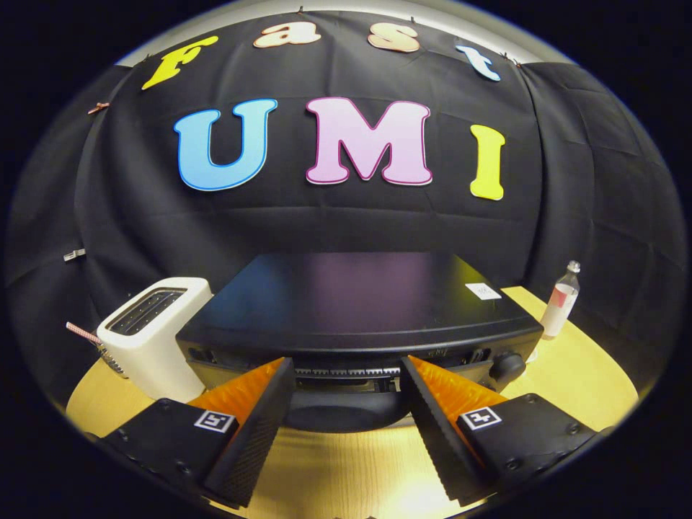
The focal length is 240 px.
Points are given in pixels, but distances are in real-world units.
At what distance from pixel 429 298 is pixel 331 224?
466 millimetres

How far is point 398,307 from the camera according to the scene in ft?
0.656

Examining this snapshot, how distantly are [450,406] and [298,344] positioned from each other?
0.359 ft

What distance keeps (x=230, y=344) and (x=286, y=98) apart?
0.698 metres

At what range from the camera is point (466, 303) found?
20.0 centimetres

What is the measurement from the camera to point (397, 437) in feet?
0.684

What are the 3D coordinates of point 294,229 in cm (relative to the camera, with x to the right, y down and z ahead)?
(-13.9, -9.3, 62.4)

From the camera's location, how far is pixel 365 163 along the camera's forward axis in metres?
0.597

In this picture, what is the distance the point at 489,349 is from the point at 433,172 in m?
0.630

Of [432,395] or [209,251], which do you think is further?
[209,251]

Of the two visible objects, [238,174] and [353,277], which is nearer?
[353,277]

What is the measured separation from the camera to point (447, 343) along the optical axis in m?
0.148

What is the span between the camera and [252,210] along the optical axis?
58.8 centimetres

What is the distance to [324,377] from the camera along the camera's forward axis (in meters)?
0.140

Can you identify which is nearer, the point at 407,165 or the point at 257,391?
the point at 257,391

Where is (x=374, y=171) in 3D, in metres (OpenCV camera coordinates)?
(0.078, -0.278, 0.608)

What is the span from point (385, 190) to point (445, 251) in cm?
29.7

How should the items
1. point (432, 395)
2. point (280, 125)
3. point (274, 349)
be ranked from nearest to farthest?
point (432, 395), point (274, 349), point (280, 125)

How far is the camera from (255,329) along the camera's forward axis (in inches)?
6.53

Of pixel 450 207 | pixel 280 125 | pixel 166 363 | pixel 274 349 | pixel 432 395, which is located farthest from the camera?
pixel 450 207

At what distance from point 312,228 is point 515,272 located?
2.791ft

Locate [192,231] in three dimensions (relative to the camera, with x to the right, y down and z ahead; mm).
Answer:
(-437, -98, 571)

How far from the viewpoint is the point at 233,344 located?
0.482ft
